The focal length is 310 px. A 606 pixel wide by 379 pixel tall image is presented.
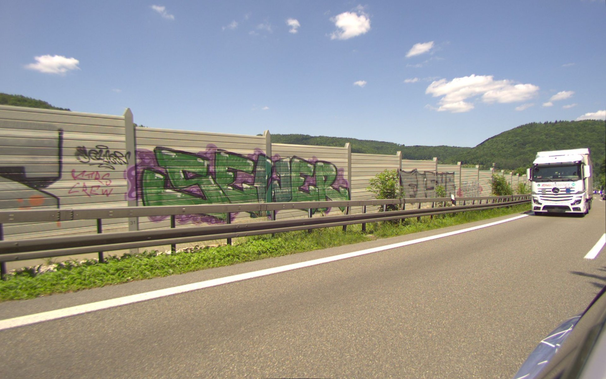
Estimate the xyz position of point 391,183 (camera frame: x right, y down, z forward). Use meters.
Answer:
(4.40, -0.13, 14.84)

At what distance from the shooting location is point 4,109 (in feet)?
19.8

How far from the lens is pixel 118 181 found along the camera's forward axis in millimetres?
7288

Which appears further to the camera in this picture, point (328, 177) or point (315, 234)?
point (328, 177)

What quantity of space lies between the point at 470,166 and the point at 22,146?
2376cm

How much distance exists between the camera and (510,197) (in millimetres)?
23785

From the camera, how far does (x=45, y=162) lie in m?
6.46

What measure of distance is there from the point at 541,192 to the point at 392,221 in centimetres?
1279

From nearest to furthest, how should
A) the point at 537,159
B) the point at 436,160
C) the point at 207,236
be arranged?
the point at 207,236
the point at 436,160
the point at 537,159

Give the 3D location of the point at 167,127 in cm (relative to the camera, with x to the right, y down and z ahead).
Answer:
(-330, -142, 789)

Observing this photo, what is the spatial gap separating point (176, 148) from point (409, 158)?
1163cm

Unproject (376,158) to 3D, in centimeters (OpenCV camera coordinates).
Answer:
(342, -118, 1391)

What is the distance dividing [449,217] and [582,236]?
16.3 ft

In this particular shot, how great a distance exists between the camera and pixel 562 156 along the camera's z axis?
18.6 metres

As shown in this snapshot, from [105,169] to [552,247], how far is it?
11169 millimetres

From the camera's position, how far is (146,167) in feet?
25.2

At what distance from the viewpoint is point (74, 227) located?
6.80m

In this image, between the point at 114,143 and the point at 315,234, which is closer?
the point at 114,143

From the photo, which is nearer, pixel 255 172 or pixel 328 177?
pixel 255 172

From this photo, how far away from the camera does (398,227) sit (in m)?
11.4

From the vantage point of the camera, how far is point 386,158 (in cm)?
1451

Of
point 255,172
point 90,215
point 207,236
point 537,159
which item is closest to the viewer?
point 90,215

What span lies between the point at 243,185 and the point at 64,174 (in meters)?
4.40
